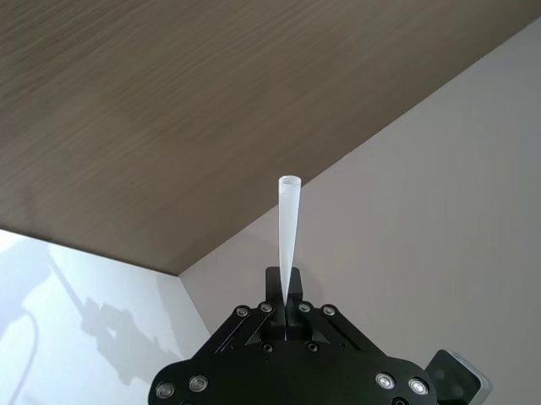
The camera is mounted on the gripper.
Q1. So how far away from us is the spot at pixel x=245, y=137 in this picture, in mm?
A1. 496 mm

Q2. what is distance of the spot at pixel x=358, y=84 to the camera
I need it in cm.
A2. 55.9 cm

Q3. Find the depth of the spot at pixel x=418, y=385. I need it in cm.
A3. 11.4 cm

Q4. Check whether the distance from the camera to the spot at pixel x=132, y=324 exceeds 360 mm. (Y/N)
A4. Y

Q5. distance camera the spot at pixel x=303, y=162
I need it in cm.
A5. 66.6 cm

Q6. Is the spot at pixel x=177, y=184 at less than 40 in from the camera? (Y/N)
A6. Y

